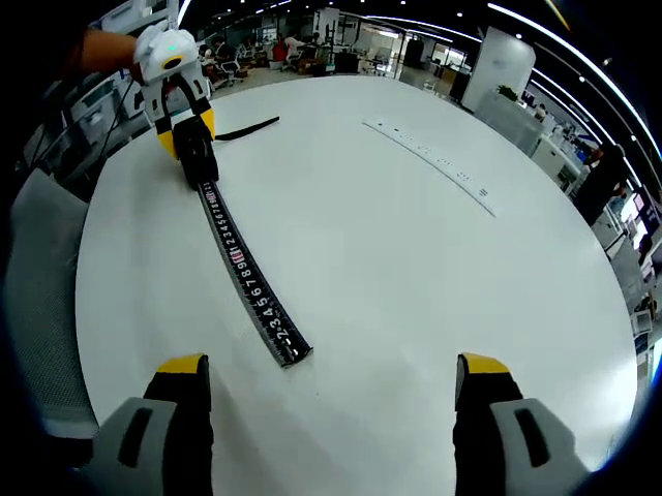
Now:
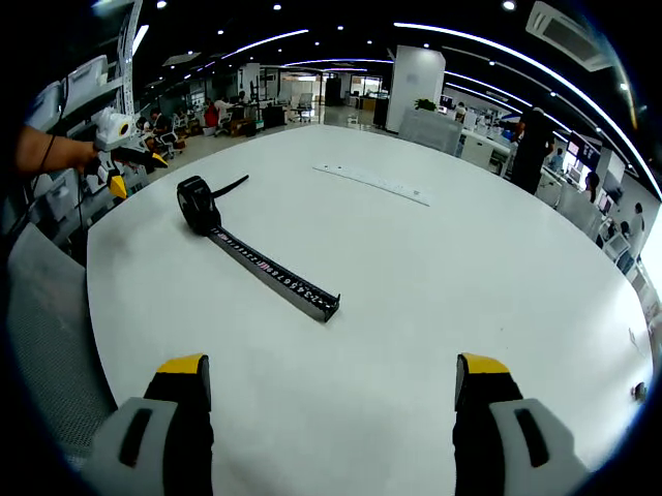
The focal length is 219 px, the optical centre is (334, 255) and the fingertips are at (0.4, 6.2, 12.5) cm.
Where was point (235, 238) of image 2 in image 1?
[223, 202]
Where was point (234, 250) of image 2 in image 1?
[213, 221]
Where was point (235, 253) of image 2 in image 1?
[213, 226]
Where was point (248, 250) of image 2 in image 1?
[230, 225]
